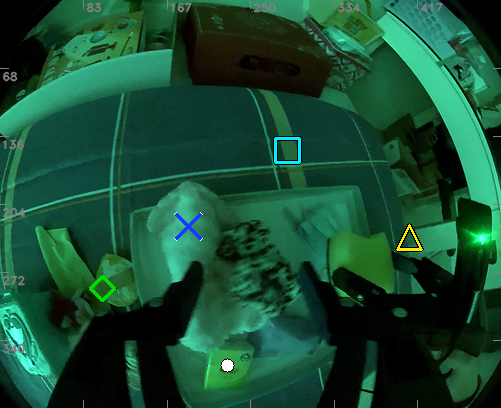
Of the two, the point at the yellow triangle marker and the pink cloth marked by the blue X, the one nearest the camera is the pink cloth marked by the blue X.
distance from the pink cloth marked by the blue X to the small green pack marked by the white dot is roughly 148 mm
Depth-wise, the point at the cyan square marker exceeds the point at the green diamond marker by 122 mm.
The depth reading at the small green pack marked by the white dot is 154 mm.
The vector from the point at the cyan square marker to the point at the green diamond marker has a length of 283 mm.
